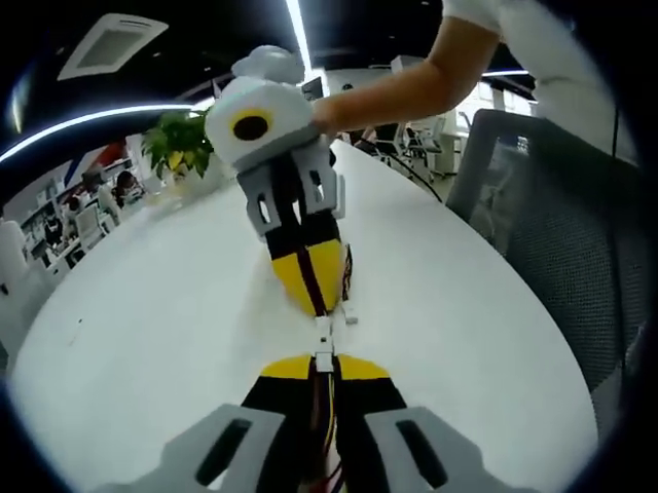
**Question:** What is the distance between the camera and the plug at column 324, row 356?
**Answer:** It's about 119 mm away.

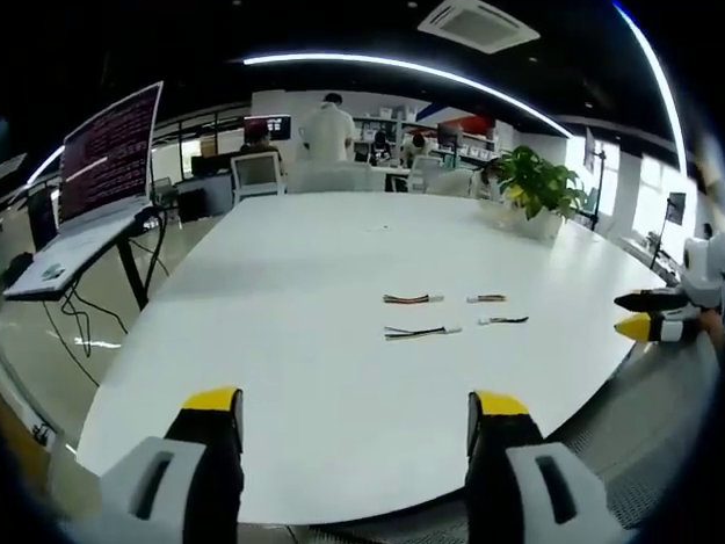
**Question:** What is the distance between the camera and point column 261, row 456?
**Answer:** It's about 140 mm away.

